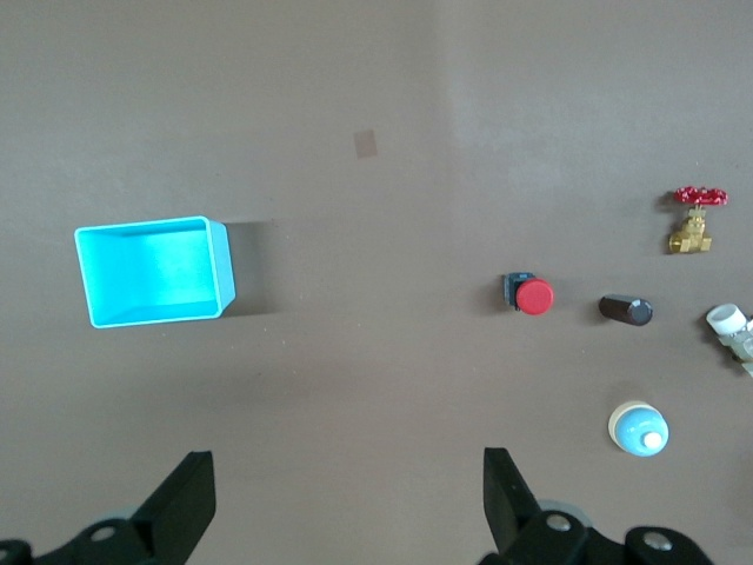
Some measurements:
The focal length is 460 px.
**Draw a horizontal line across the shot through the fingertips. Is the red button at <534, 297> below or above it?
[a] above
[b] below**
[a] above

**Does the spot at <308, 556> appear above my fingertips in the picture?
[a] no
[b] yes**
[a] no

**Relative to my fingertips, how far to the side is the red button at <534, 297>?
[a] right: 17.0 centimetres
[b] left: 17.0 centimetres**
[a] right: 17.0 centimetres

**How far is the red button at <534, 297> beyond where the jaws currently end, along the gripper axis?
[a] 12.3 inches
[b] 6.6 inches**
[a] 12.3 inches

